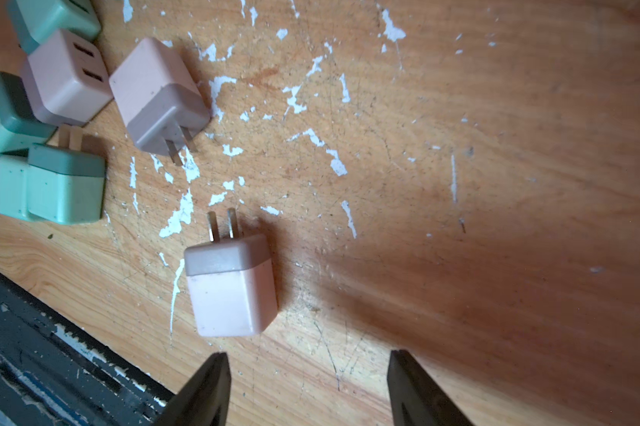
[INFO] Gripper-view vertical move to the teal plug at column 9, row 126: up
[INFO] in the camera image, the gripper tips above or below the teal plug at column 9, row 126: below
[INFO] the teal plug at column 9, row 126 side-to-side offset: left: 0.214 m
